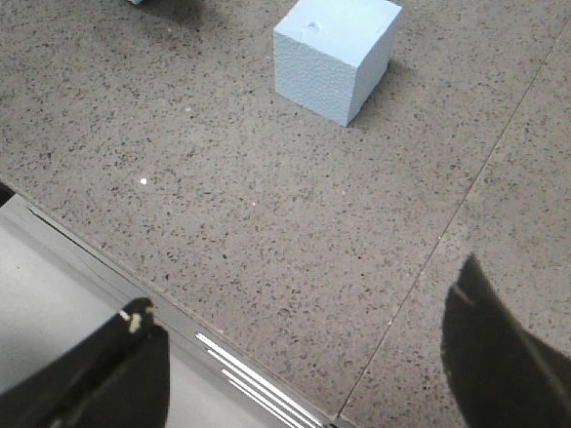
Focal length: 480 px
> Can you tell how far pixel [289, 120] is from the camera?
about 33.6 cm
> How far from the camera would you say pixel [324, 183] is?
about 31.3 cm
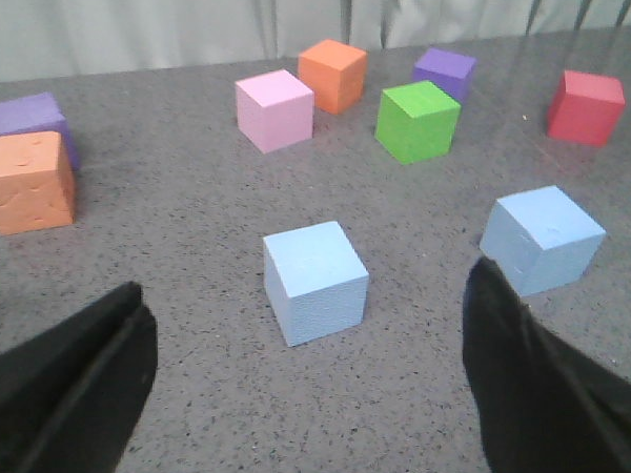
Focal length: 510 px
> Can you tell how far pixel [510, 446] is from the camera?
about 9.2 cm
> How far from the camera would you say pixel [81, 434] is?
about 7.9 cm
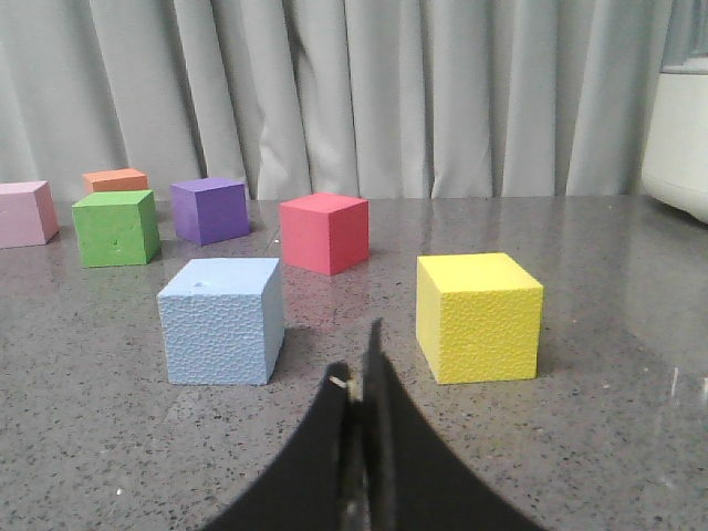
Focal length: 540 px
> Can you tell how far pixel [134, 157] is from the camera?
about 77.1 cm
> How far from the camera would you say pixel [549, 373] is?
about 33.2 cm
